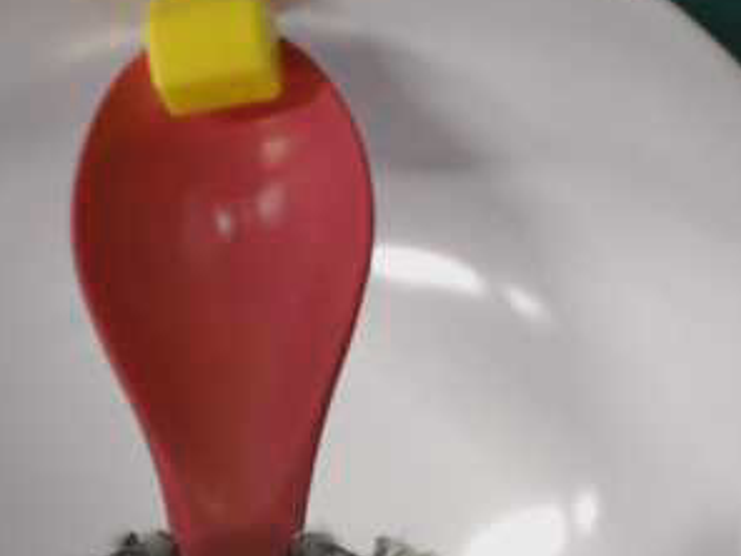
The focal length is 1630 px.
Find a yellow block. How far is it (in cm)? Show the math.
Pixel: (214, 41)
Opposite edges: (149, 55), (277, 32)
Size in the image = sqrt((277 - 149)^2 + (55 - 32)^2) = 130 px
Real size ≈ 1.5 cm
Distance = focal length * real size / size in the image = 1630 * 1.5 / 130 = 18.8 cm
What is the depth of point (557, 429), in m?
0.231
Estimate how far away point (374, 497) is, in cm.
24.3
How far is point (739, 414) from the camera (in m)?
0.204
